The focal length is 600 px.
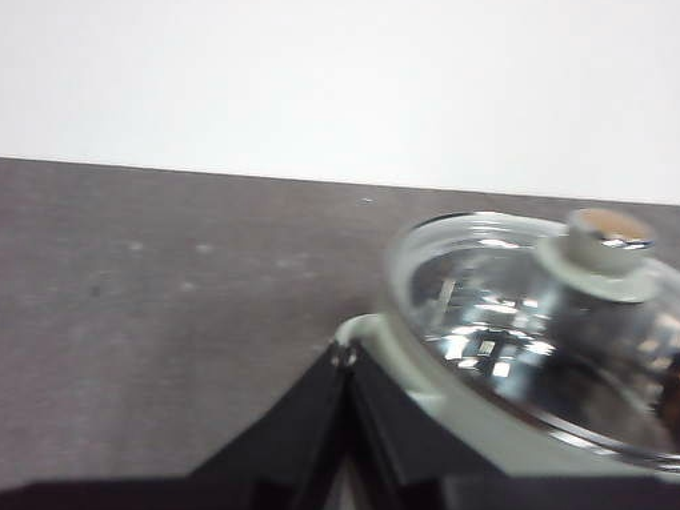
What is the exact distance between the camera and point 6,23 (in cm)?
64.7

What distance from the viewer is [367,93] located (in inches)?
31.05

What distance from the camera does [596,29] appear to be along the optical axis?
0.803 metres

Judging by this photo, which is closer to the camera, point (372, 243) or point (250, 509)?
point (250, 509)

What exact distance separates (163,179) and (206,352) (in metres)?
0.328

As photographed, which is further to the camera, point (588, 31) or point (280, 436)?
point (588, 31)

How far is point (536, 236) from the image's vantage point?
45.2 centimetres

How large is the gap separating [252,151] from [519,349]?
462 mm

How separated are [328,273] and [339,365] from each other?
0.498 metres

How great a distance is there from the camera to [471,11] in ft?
2.479

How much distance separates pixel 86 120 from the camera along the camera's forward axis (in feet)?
2.352

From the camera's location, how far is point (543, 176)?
92.9 centimetres

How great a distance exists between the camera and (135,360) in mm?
457

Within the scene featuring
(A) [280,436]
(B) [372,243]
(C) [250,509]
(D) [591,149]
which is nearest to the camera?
(C) [250,509]

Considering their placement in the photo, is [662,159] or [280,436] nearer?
[280,436]

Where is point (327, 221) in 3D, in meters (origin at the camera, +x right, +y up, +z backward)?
(-0.015, 0.040, -0.718)

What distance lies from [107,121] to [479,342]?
1.699ft

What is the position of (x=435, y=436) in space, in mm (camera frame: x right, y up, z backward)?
(14, -27, -90)

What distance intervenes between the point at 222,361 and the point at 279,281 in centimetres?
13.1

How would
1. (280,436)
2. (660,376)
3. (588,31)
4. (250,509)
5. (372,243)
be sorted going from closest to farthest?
1. (250,509)
2. (280,436)
3. (660,376)
4. (372,243)
5. (588,31)

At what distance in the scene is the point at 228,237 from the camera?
0.641 m

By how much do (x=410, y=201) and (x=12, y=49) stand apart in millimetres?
503

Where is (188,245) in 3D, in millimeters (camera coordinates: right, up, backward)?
(-153, 10, -612)
